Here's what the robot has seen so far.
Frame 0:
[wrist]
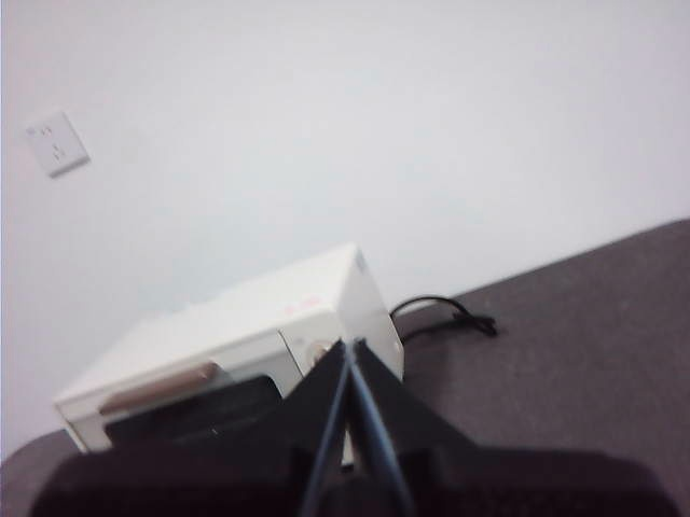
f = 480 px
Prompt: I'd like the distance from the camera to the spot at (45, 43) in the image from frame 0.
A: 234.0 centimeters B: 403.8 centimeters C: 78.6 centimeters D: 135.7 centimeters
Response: C

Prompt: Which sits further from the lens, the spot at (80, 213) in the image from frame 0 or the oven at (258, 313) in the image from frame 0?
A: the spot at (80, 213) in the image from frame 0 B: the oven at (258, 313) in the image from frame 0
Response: A

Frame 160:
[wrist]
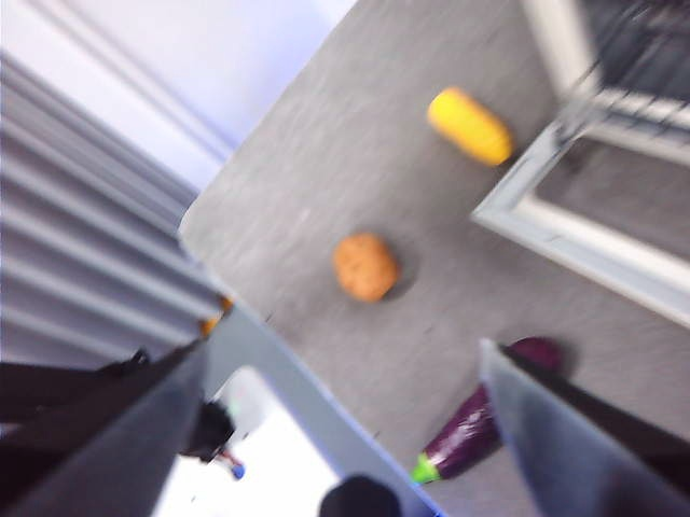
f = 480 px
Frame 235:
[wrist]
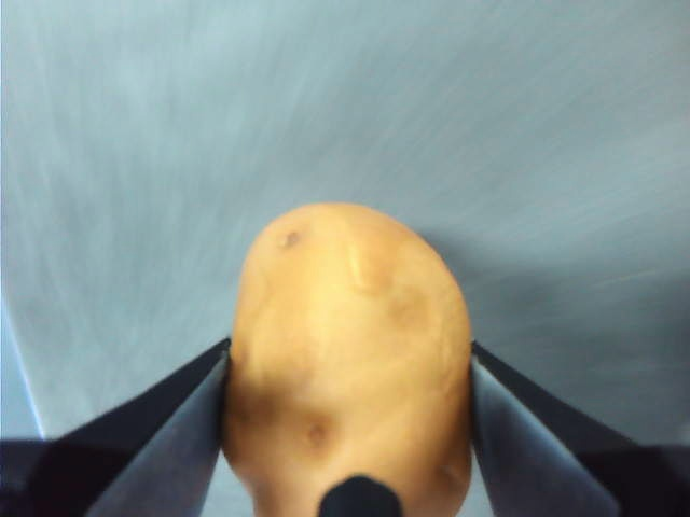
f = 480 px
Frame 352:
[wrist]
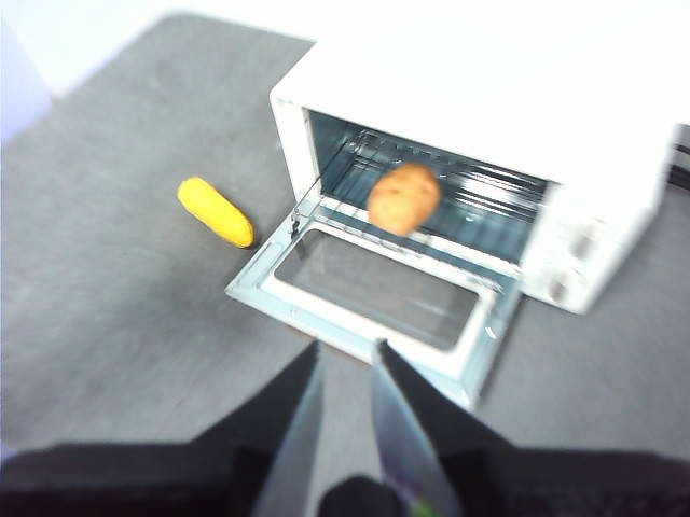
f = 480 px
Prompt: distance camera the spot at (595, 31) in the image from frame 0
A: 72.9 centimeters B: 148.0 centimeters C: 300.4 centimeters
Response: A

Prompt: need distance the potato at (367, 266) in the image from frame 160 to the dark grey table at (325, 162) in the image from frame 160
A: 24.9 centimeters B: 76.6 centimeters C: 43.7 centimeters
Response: A

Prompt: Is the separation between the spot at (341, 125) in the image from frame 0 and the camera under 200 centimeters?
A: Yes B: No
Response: A

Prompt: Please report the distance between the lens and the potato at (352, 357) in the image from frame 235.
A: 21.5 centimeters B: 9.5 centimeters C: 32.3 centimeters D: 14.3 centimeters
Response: B

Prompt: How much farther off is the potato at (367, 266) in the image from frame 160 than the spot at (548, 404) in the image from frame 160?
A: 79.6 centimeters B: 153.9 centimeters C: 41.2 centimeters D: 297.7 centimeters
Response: C

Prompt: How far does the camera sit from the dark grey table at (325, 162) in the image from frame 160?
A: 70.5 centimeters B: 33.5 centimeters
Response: A

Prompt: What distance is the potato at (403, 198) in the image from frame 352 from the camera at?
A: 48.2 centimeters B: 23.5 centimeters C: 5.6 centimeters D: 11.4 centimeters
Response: A

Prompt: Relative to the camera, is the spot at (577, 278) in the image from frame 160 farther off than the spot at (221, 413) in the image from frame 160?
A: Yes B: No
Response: B

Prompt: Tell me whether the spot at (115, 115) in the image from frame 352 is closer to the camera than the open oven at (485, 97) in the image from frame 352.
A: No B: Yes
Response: A

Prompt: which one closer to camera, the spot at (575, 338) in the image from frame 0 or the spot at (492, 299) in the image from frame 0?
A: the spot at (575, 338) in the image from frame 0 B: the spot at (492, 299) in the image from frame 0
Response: A

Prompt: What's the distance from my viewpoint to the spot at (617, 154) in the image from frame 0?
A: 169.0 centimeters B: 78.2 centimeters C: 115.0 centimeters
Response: B

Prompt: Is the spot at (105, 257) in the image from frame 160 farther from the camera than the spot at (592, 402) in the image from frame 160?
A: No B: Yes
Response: B

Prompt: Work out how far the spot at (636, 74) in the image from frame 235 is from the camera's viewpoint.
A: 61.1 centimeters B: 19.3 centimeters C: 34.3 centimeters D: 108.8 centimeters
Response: B

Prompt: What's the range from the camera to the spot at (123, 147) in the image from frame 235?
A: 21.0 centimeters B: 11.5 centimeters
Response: A

